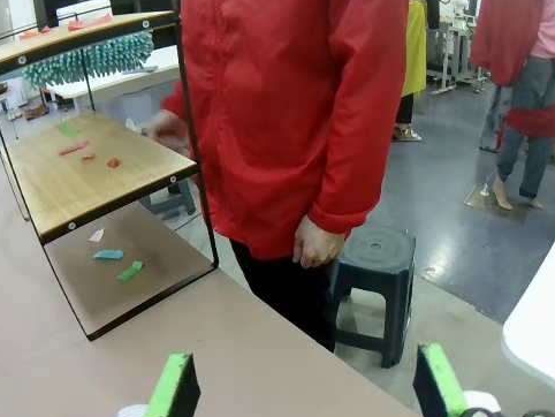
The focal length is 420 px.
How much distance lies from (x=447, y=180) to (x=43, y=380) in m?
2.529

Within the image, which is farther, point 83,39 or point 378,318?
point 378,318

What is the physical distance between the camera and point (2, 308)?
20.37 inches

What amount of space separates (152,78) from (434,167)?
1869 mm

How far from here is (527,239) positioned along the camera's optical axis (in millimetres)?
1935

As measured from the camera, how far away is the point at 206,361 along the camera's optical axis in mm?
439

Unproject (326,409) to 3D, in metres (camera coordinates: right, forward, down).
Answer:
(0.048, 0.379, 0.201)

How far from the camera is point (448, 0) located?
3.777 meters

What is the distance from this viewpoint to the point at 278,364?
432 mm

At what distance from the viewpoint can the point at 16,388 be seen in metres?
0.398

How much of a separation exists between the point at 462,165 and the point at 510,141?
0.631 meters

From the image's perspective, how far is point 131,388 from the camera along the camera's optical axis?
0.406m

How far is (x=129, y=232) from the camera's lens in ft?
2.217

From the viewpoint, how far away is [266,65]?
0.533 m

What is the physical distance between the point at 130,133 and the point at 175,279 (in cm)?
23.6

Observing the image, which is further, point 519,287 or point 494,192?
point 494,192

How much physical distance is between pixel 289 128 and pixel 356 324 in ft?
3.555

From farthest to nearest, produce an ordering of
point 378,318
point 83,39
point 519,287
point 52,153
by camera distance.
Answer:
1. point 519,287
2. point 378,318
3. point 52,153
4. point 83,39

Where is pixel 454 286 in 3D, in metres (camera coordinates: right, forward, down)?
(0.775, 1.682, 0.333)

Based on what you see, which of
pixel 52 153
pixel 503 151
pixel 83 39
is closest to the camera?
pixel 83 39

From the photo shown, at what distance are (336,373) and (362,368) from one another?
105.7cm

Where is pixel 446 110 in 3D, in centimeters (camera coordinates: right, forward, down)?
(161.8, 371.7, -97.5)

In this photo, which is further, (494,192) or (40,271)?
(494,192)
